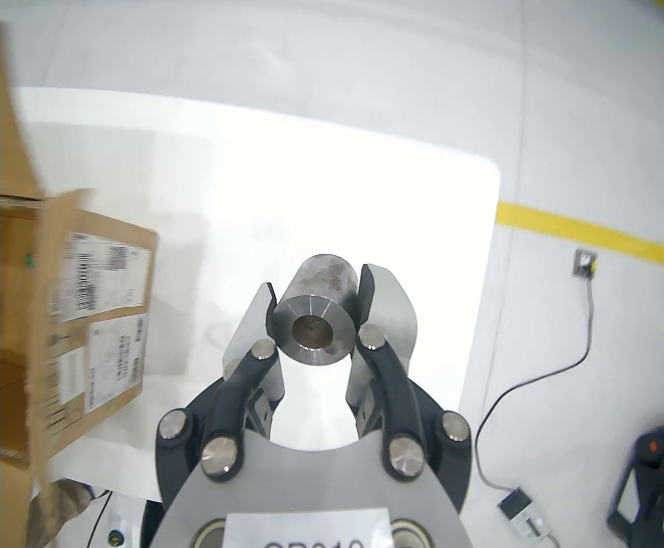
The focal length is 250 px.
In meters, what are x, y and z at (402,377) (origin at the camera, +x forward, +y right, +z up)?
(0.079, 0.024, -0.034)

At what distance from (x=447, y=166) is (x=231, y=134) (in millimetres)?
322

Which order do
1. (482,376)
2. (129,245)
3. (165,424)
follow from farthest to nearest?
(482,376)
(129,245)
(165,424)

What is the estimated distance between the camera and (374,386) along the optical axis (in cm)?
8.1

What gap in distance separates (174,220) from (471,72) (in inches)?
54.22

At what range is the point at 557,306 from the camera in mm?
1020

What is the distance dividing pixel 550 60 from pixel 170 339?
187.1cm

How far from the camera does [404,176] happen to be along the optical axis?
36.7cm

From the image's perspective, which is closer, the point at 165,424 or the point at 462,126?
the point at 165,424

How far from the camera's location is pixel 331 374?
0.361 meters

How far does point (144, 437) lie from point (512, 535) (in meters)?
1.573

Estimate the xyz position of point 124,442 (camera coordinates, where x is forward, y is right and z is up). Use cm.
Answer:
(34.1, -29.1, -24.5)

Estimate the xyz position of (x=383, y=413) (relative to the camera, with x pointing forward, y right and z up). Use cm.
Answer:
(7.2, 1.6, -4.1)

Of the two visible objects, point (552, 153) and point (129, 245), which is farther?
point (552, 153)

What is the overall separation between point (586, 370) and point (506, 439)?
18.86 inches

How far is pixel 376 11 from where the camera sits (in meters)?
1.015

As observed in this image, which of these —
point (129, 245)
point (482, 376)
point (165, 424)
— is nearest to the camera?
point (165, 424)

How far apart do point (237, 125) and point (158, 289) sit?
25.7 cm

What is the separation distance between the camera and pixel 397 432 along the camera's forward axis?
6.6 cm

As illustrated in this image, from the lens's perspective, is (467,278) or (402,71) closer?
(467,278)

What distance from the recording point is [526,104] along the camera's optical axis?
1067 millimetres

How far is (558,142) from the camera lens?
1075 millimetres

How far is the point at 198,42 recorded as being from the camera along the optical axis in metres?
0.921
